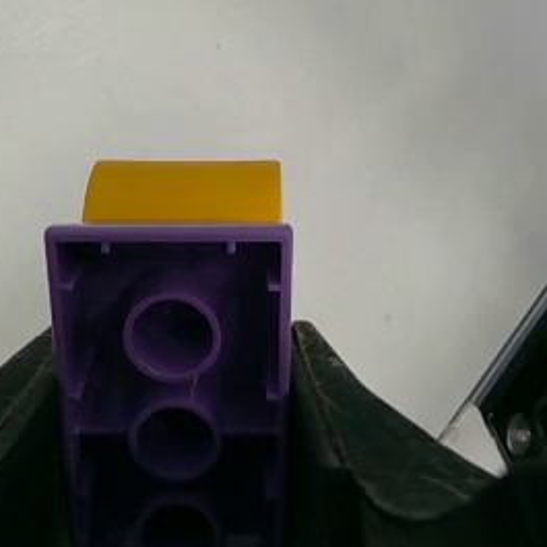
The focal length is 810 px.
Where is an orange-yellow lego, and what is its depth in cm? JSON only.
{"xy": [184, 188], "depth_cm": 13.1}
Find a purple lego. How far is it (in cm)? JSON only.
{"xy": [170, 448], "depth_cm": 12.0}
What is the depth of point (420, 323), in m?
0.51
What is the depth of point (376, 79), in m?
0.49
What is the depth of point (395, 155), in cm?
50.2
